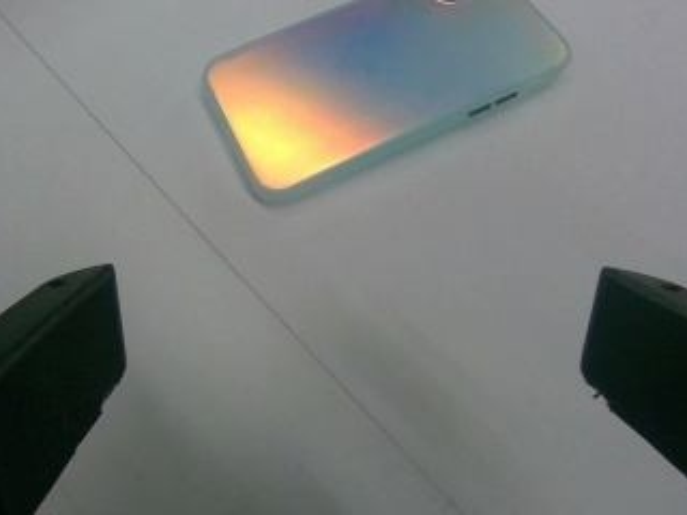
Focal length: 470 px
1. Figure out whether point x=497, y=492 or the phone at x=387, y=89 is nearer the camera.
point x=497, y=492
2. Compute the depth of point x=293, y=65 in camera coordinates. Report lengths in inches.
8.2
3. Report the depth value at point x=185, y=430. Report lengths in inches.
6.1
